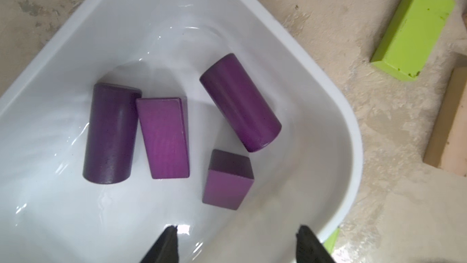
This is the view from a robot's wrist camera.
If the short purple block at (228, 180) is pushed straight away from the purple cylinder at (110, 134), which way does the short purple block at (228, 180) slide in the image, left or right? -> right
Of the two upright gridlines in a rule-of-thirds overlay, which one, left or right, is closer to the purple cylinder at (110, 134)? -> left
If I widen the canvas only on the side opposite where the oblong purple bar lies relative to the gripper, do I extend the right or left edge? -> right
